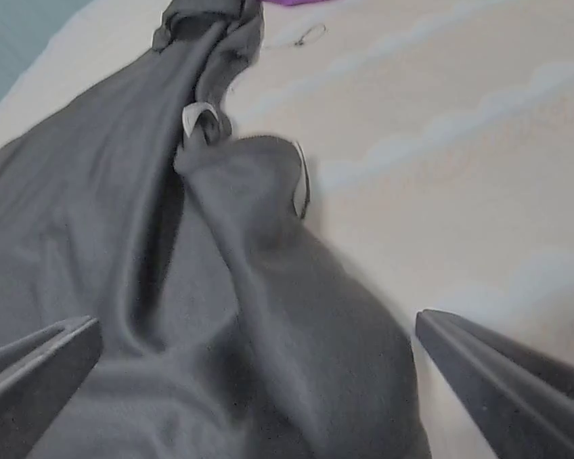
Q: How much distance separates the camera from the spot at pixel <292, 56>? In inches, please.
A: Looks like 8.9 inches.
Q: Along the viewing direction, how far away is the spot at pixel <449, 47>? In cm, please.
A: About 16.8 centimetres from the camera.
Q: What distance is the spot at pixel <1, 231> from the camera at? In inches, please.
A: The camera is 11.5 inches from the spot at pixel <1, 231>.
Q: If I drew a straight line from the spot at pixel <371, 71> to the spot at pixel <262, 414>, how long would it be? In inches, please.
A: That's roughly 6.9 inches.
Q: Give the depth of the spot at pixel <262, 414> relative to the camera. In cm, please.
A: That's 11.6 centimetres.
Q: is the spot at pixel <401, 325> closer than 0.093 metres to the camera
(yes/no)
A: no
